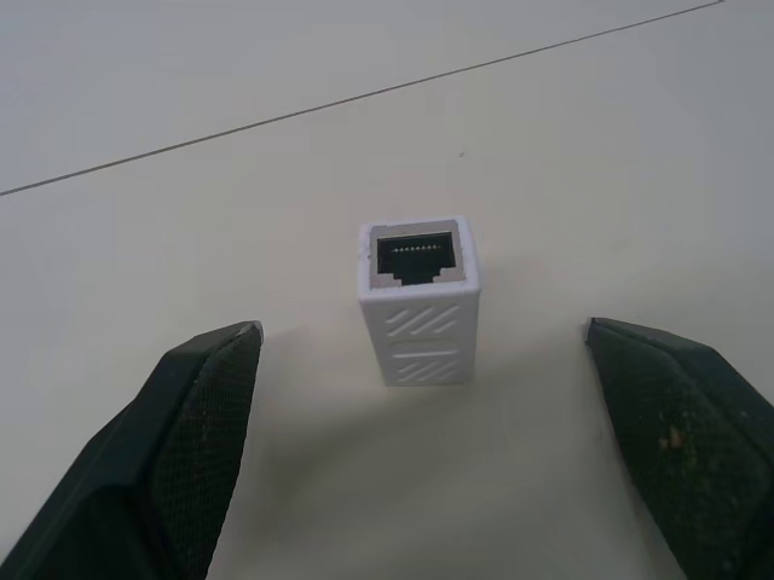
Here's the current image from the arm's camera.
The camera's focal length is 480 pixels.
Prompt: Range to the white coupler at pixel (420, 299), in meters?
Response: 0.084 m.

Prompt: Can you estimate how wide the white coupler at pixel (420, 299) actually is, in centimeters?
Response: It measures about 2.1 cm.

